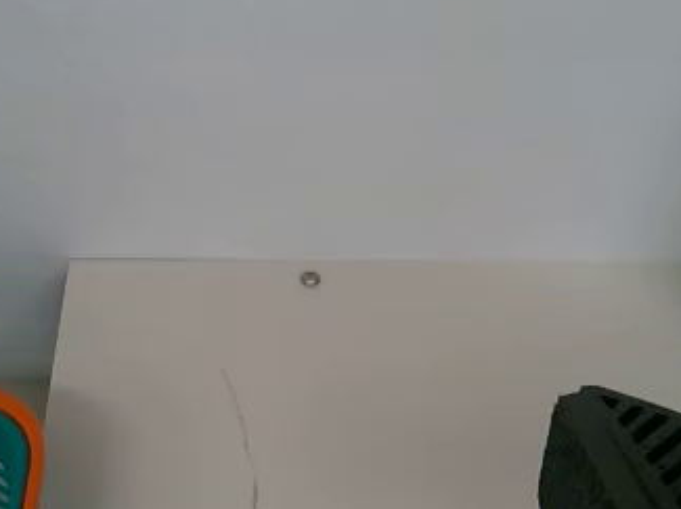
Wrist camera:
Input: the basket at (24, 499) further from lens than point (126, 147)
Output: no
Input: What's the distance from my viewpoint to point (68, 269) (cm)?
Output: Point (68, 269) sits about 57.2 cm away.
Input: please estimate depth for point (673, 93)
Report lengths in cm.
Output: Depth: 52.5 cm.
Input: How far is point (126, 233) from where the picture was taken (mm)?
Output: Estimated at 561 mm.
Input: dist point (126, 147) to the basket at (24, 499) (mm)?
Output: Somewhere around 226 mm.
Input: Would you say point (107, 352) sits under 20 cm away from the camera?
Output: no
